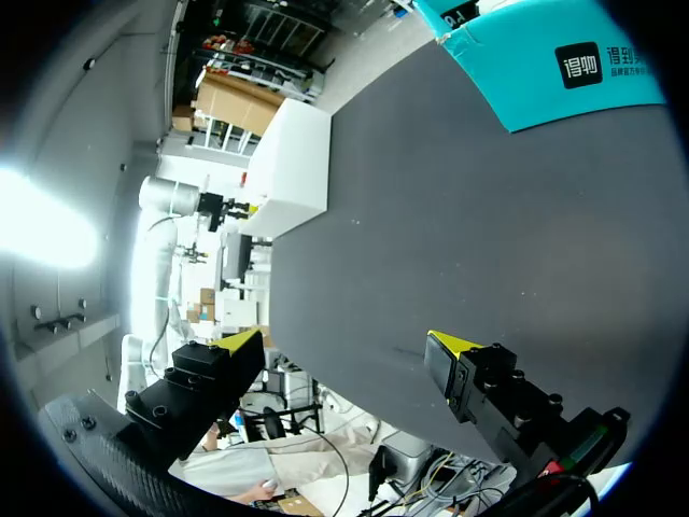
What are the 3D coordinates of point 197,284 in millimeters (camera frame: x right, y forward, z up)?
(-2704, 3501, -554)

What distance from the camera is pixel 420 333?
0.28m

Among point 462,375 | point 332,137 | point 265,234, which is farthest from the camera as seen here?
point 265,234

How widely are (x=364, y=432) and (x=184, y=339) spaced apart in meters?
1.46

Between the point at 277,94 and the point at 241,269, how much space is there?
2647 mm

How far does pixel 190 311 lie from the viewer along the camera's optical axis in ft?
10.39

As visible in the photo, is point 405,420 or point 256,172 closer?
point 405,420

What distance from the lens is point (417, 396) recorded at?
0.27 meters

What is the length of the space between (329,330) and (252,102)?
3.30 meters

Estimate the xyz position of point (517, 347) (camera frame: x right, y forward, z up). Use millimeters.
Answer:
(180, 175, -98)

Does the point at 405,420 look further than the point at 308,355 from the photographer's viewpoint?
No

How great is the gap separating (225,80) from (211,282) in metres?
3.39

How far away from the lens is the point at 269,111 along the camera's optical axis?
8.785 feet

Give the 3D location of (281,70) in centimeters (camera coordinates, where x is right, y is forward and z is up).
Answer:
(-94.2, 243.0, 268.6)

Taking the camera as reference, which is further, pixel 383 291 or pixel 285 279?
pixel 285 279

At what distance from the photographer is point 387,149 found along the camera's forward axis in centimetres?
37.4

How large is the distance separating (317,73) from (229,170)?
2.80 meters

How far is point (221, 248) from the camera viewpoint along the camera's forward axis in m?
2.50

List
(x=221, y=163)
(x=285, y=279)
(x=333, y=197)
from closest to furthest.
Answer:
(x=333, y=197)
(x=285, y=279)
(x=221, y=163)

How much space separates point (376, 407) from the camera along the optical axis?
32.3 centimetres

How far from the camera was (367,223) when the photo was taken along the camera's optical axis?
398 mm

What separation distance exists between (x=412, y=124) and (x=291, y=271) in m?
0.50

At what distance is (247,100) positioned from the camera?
7.938ft
